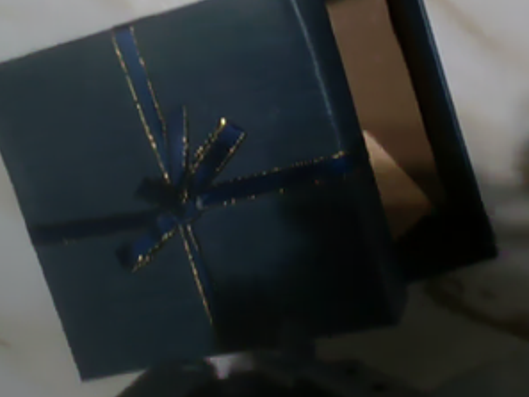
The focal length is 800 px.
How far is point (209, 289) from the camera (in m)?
0.342
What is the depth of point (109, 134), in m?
0.337
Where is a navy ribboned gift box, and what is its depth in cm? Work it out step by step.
Location: (232, 139)
Opposite edges: (188, 5), (289, 343)
Size in the image = √((289 − 188)² + (343 − 5)²) = 353 px
True size ≈ 14.6 cm
Depth = focal length × true size ÷ size in the image = 800 × 14.6 ÷ 353 = 33.1 cm
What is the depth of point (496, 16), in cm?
41.4
